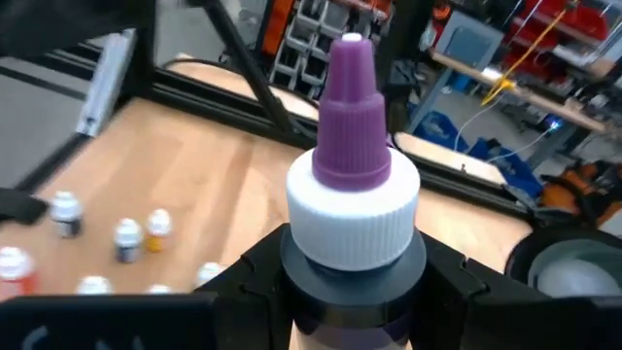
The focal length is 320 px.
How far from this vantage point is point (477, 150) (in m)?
2.689

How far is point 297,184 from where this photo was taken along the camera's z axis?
6.7 cm

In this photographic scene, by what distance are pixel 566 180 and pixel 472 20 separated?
4.735 feet

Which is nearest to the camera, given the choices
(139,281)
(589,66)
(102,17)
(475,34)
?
(102,17)

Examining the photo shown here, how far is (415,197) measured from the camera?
0.065 meters

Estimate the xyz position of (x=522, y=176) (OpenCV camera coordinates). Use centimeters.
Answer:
(168.3, -0.2, 251.6)

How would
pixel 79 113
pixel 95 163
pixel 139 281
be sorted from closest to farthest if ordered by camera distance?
pixel 139 281
pixel 95 163
pixel 79 113

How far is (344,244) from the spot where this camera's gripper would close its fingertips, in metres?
0.047

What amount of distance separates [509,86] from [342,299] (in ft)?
7.723

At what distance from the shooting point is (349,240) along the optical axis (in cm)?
6.2

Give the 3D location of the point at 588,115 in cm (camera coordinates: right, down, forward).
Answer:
(207.7, -46.3, 235.6)

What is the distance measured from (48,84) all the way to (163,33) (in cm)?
234.5

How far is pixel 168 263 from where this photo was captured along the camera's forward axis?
293mm

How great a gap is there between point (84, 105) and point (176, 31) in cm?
252.6

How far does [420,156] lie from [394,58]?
0.257 m

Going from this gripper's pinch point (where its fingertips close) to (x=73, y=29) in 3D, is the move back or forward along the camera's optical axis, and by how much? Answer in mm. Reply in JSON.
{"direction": "forward", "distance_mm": 59}

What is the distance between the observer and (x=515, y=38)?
346.5 centimetres

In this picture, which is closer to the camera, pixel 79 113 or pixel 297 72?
pixel 79 113

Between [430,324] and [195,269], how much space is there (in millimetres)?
269

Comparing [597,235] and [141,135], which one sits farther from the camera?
[141,135]

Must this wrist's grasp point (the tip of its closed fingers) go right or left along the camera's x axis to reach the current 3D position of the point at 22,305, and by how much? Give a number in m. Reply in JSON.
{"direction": "left", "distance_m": 0.043}

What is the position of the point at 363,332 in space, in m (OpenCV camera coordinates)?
(0.011, 0.035, 0.071)

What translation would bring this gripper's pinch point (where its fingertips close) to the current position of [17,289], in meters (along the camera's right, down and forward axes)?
(-0.226, 0.063, 0.119)

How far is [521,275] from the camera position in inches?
12.38

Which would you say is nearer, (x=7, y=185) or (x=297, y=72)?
(x=7, y=185)

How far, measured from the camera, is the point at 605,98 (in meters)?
2.970

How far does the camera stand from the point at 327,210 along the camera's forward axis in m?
0.061
